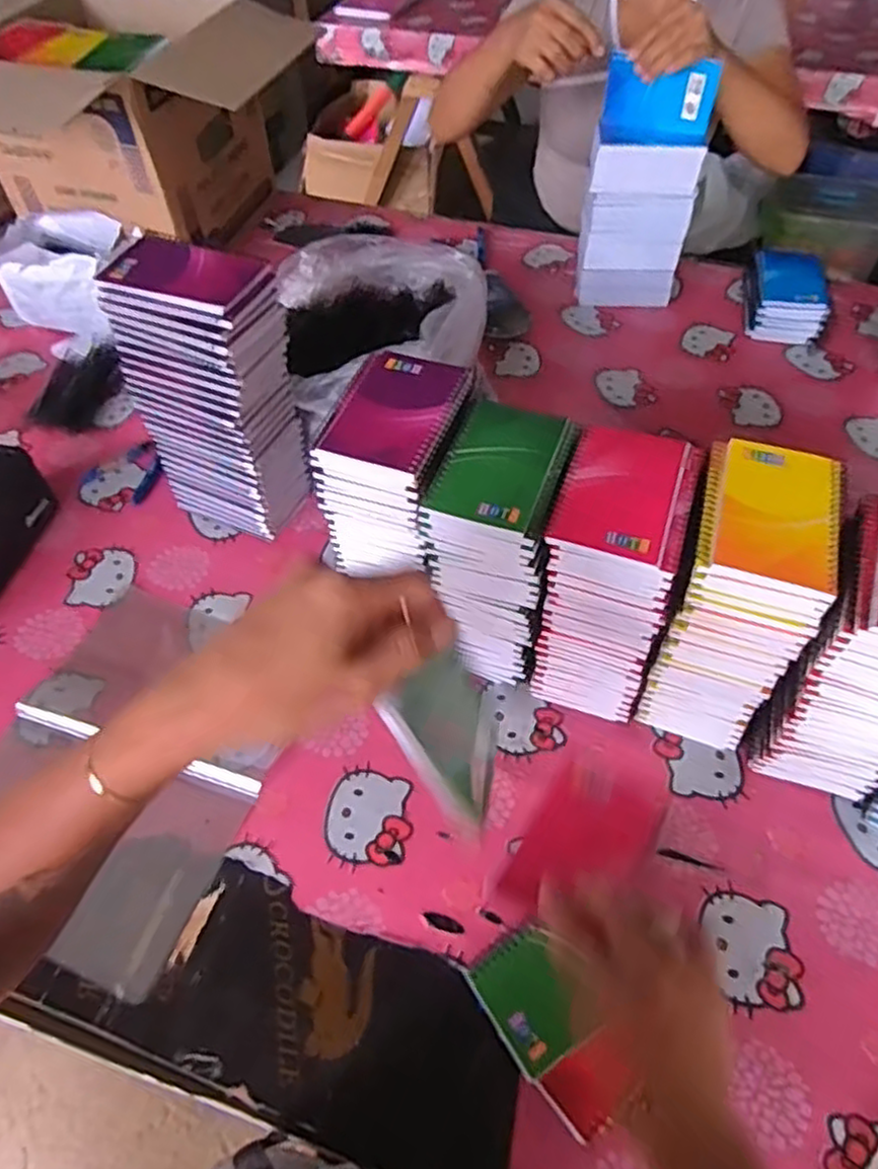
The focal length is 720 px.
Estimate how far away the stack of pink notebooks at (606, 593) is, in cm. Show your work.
Endpoints: (640, 433), (578, 713)
True size ≈ 24.8 cm
Size in the image = sqrt((640 - 578)^2 + (713 - 433)^2) = 287 px
Depth = focal length * true size / size in the image = 720 * 24.8 / 287 = 62.2 cm
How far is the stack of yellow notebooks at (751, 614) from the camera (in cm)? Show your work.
Endpoints: (795, 451), (709, 747)
True size ≈ 25.8 cm
Size in the image = sqrt((795 - 709)^2 + (747 - 451)^2) = 308 px
Depth = focal length * true size / size in the image = 720 * 25.8 / 308 = 60.3 cm
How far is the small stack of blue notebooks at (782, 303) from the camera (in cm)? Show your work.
Endpoints: (787, 252), (787, 345)
True size ≈ 13.2 cm
Size in the image = 345 - 252 = 93 px
Depth = focal length * true size / size in the image = 720 * 13.2 / 93 = 102.2 cm
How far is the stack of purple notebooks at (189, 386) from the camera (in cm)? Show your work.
Endpoints: (171, 239), (249, 535)
True size ≈ 31.0 cm
Size in the image = sqrt((249 - 171)^2 + (535 - 239)^2) = 306 px
Depth = focal length * true size / size in the image = 720 * 31.0 / 306 = 72.9 cm
